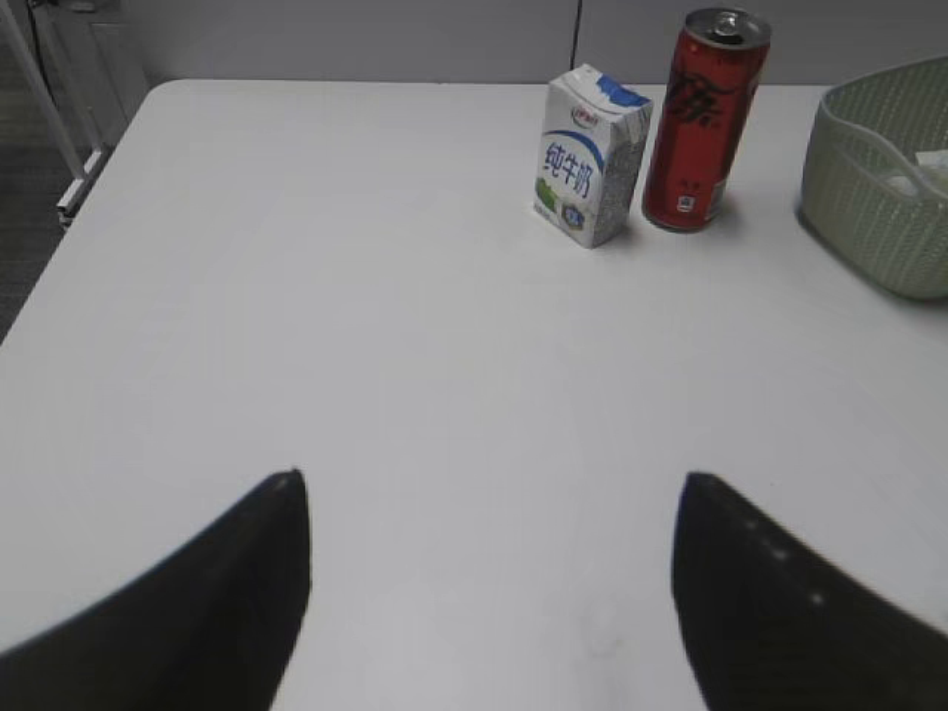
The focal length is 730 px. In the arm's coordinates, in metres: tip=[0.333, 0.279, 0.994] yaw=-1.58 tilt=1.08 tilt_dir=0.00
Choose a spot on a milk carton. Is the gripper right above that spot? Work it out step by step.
Milk carton: at (597, 119)
Going straight down, the gripper lands: below the picture
Error right in the picture ≈ 0.067 m
Error up in the picture ≈ 0.333 m
Picture right, in the arm's axes = (cos(yaw), sin(yaw)) = (cos(-1.58), sin(-1.58)) = (-0.009, -1.000)
Picture up, in the arm's axes = (-sin(yaw), cos(yaw)) = (1.000, -0.009)
Move = error right × picture right + error up × picture up = 0.067 × (-0.009, -1.000) + 0.333 × (1.000, -0.009) = (0.332, -0.070) m
New position = tip + move = (0.333, 0.279) + (0.332, -0.070) = (0.665, 0.209) m
Length of the move = √(0.332² + (-0.070)²) = 0.339 m
Lined up (within 0.02 m)? 0.339 ≥ 0.02, so no
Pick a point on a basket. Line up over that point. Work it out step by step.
Basket: at (870, 200)
Going straight down, the gripper lands: below the picture
Error right in the picture ≈ 0.238 m
Error up in the picture ≈ 0.309 m
Picture right, in the arm's axes = (cos(yaw), sin(yaw)) = (cos(-1.58), sin(-1.58)) = (-0.009, -1.000)
Picture up, in the arm's axes = (-sin(yaw), cos(yaw)) = (1.000, -0.009)
Move = error right × picture right + error up × picture up = 0.238 × (-0.009, -1.000) + 0.309 × (1.000, -0.009) = (0.307, -0.241) m
New position = tip + move = (0.333, 0.279) + (0.307, -0.241) = (0.640, 0.038) m
Length of the move = √(0.307² + (-0.241)²) = 0.390 m
Lined up before moving (within 0.02 m)? 0.390 ≥ 0.02, so no
